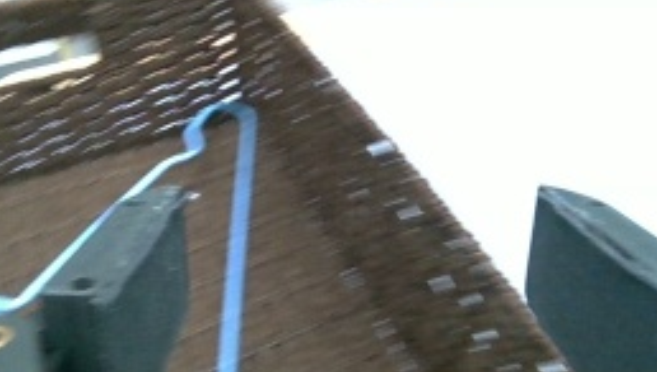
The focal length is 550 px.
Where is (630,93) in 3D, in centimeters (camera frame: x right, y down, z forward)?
(25.0, -7.7, 47.1)

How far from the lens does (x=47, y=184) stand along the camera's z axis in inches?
13.89

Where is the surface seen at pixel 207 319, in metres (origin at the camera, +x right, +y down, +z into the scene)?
(-0.065, 0.072, 0.293)

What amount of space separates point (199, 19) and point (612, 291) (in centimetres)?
31.4

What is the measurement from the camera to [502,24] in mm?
538

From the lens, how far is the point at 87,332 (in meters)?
0.065

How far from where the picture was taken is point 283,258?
0.324 metres

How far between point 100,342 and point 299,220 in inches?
10.97

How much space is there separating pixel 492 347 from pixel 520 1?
0.450 metres

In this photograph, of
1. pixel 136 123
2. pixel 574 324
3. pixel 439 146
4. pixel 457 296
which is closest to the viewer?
pixel 574 324

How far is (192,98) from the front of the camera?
1.238 ft

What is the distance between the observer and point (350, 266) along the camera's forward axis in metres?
0.321

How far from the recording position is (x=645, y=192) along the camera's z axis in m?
0.389

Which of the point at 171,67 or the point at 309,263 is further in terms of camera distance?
the point at 171,67

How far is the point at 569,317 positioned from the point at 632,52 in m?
0.506

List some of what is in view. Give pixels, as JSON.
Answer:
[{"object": "hanger", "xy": [238, 268]}]

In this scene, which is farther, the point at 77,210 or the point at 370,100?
the point at 370,100

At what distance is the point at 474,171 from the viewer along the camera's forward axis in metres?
0.394
